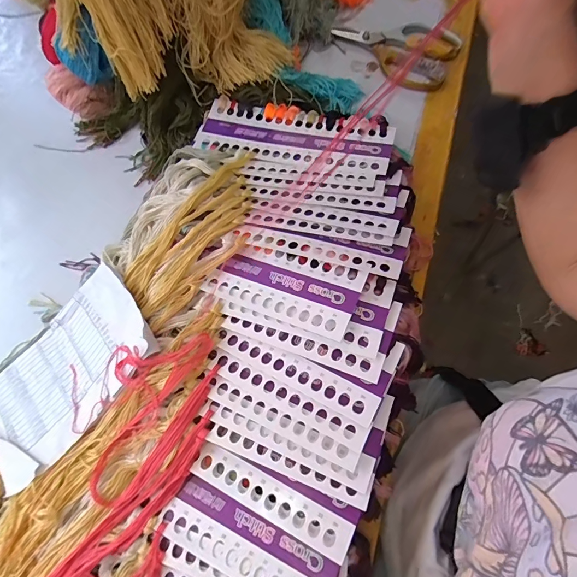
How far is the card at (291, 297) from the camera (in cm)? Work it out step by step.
Edges: (217, 270), (350, 319)
True span across the line of sight: about 14.3 cm
Span in pixels = sqrt((350 - 217)^2 + (319 - 270)^2) = 142 px
Focal length: about 360 px
Depth = focal length * true span / span in pixels = 360 * 14.3 / 142 = 36.3 cm
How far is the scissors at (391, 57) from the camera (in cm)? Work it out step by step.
Edges: (330, 30), (456, 56)
True span across the line of sight: about 18.3 cm
Span in pixels = sqrt((456 - 330)^2 + (56 - 30)^2) = 129 px
Depth = focal length * true span / span in pixels = 360 * 18.3 / 129 = 51.1 cm
